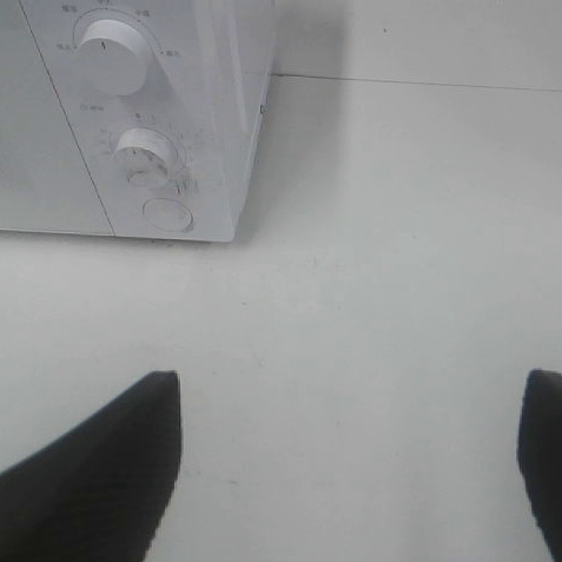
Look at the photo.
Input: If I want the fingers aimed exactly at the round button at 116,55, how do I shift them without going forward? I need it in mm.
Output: left by 122 and up by 61
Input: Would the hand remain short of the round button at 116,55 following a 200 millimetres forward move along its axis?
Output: yes
